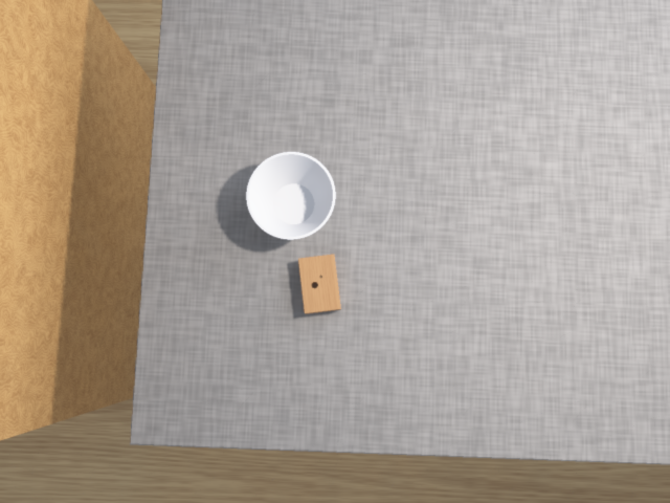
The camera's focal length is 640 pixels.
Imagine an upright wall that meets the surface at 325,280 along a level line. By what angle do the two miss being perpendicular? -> 3°
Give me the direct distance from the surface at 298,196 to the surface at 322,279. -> 14.4 cm
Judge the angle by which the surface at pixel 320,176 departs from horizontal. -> 65°
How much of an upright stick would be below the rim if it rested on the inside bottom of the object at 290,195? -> 6.6 cm
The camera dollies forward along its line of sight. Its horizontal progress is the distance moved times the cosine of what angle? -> 83°
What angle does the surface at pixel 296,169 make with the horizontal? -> 65°
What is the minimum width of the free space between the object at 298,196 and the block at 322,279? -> 4.0 cm
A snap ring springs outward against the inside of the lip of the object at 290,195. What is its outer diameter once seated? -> 12.7 cm
